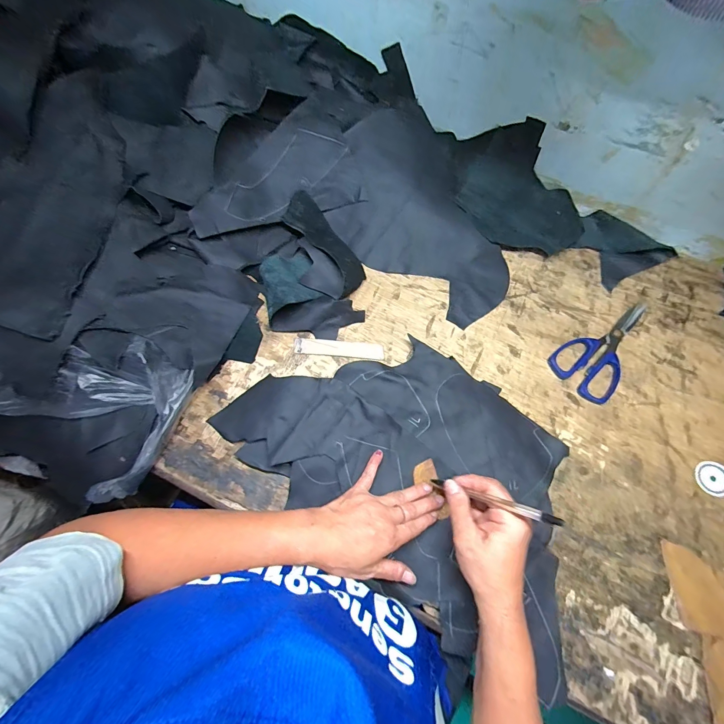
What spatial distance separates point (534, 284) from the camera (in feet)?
1.671

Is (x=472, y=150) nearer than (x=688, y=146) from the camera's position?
No

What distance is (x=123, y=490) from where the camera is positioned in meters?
0.379

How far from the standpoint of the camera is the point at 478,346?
473mm

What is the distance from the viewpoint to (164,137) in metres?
0.445

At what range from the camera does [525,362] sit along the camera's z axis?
1.526ft

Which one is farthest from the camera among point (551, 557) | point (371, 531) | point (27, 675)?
point (551, 557)

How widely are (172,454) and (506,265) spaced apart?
1.736 ft

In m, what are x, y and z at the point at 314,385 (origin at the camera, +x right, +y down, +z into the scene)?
(-0.059, 0.029, 0.420)

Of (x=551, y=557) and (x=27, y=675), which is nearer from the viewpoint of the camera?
(x=27, y=675)

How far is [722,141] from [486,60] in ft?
0.998

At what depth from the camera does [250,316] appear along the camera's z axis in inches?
18.62

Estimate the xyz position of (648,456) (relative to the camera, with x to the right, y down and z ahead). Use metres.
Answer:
(0.357, 0.118, 0.424)

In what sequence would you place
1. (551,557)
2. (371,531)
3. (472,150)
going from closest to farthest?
(371,531), (551,557), (472,150)

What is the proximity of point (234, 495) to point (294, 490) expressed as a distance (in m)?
0.071

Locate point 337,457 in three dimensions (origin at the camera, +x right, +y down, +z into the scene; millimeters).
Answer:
(-29, 113, 401)

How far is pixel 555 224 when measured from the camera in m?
0.511

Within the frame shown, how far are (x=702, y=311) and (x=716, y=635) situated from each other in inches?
16.02

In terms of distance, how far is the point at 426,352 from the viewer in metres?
0.442

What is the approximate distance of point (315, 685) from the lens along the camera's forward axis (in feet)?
0.615

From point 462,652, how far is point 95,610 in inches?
13.47

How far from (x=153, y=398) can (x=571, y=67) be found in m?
0.645

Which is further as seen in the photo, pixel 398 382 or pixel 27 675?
pixel 398 382
